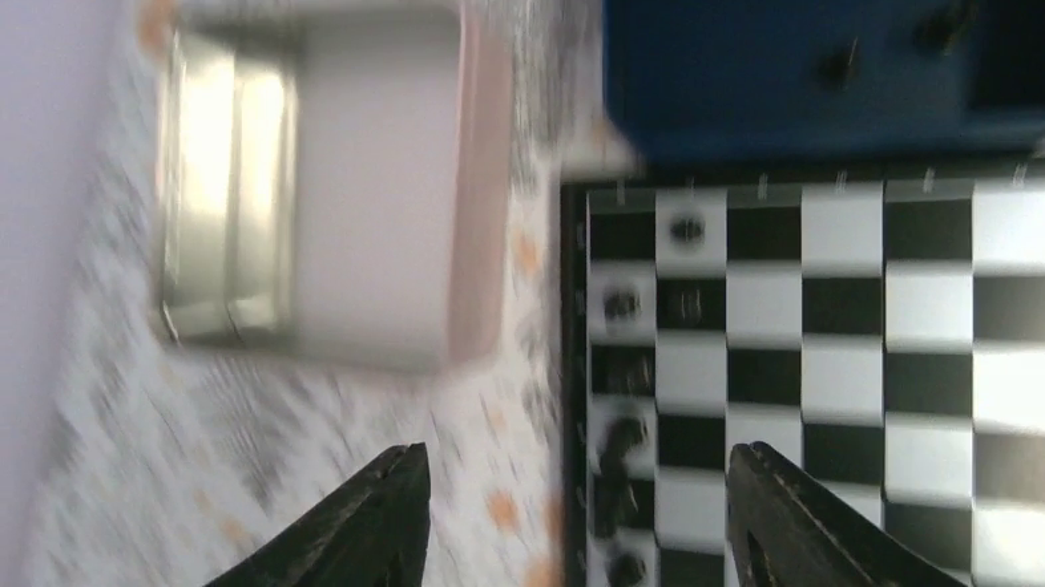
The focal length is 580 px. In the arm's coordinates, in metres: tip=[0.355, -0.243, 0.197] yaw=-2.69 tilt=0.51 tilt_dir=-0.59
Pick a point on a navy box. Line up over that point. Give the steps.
Navy box: pixel (789, 52)
Spot straight below the gripper: (683, 341)
Error right in the image ≈ 0.049 m
Error up in the image ≈ 0.132 m
Image right, in the arm's axes = (cos(yaw), sin(yaw)) = (cos(-2.69), sin(-2.69)) = (-0.900, -0.436)
Image up, in the arm's axes = (-sin(yaw), cos(yaw)) = (0.436, -0.900)
Move = error right × image right + error up × image up = 0.049 × (-0.900, -0.436) + 0.132 × (0.436, -0.900) = (0.013, -0.140) m
Target = tip + move = (0.355, -0.243) + (0.013, -0.140) = (0.368, -0.383) m
Length of the move = √(0.013² + (-0.140)²) = 0.141 m
Already lined up (within 0.02 m)? 0.141 ≥ 0.02, so no
